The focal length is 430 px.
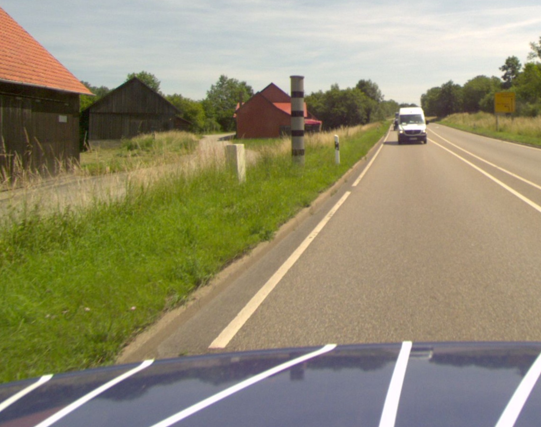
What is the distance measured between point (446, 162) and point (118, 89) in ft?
191

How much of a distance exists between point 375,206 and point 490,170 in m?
6.21

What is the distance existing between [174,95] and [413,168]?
239ft

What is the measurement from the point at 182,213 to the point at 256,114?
5685 cm

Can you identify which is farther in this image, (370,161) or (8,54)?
(8,54)

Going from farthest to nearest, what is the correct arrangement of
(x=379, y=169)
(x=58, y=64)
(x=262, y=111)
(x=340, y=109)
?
1. (x=340, y=109)
2. (x=262, y=111)
3. (x=58, y=64)
4. (x=379, y=169)

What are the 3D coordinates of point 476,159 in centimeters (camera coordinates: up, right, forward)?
(195, 820, 1587)

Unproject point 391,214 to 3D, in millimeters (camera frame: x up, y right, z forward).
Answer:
(-77, 2207, 7764)

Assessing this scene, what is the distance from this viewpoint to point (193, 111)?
80.2 metres

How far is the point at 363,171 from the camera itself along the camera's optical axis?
14.7m

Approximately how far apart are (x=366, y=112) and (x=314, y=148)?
60.9m

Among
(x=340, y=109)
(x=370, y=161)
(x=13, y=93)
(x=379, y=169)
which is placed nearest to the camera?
(x=379, y=169)

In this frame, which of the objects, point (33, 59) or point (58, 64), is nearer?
point (33, 59)

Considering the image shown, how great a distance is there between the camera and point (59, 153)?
2617 cm

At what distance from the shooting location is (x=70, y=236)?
661 centimetres

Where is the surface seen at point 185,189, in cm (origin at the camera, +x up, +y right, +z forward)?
(52, -143, 912)

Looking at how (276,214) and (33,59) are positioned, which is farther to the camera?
(33,59)

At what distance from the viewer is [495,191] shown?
888 centimetres

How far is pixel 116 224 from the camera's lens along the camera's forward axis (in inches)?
260

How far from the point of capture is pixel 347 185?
11.5 m

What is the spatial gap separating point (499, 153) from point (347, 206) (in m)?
12.4

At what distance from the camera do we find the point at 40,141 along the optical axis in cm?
2431

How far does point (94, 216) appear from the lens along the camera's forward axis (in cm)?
685
